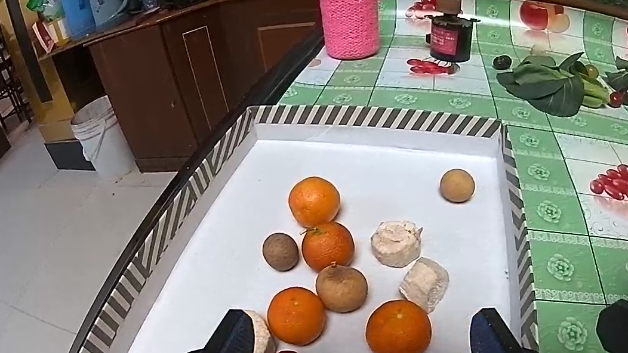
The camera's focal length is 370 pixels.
In camera-relative terms, what left/right, up/down and forward/back movement carries the small tan fruit near [341, 285] to the position of the orange near [397, 328]? Measure in centimeters. A rough figure will do. -> right: 3 cm / down: 2 cm / back: 2 cm
Is the small tan fruit near [341, 285] narrow enough to fit between the fingers when they open to 4 cm? (Y/N) -> Y
